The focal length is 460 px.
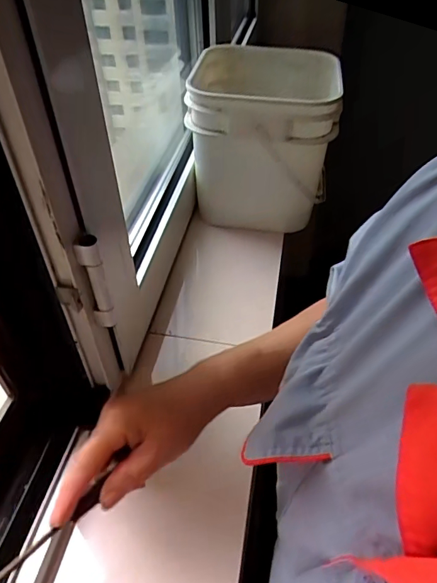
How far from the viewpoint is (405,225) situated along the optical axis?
0.29 metres

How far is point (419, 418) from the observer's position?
208 mm

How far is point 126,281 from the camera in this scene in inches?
27.10

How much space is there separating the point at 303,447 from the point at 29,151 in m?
0.26

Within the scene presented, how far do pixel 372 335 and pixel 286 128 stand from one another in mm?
368

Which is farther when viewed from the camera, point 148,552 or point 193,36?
point 193,36

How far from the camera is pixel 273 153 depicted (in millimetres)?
591

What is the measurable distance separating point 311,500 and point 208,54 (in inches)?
24.02

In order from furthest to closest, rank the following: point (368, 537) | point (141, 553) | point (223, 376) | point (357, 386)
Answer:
point (141, 553) → point (223, 376) → point (357, 386) → point (368, 537)

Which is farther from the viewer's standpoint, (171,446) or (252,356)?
(252,356)

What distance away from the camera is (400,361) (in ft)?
0.81

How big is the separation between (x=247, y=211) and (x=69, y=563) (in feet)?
1.57

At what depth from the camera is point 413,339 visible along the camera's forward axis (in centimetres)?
24.8

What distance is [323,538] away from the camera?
26.5cm

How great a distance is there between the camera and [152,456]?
12.85 inches

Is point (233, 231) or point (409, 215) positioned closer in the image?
point (409, 215)

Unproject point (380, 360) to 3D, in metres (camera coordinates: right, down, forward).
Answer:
(0.092, 0.039, 0.262)

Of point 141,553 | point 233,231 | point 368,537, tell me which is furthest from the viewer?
point 233,231

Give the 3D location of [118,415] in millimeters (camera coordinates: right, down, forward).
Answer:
(-71, 88, 326)

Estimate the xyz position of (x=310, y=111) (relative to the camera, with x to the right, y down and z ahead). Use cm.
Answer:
(11.1, -21.8, 55.8)

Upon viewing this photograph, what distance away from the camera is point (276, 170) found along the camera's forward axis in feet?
2.01

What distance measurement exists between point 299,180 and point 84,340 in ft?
1.21

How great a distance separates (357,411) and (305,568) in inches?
4.14
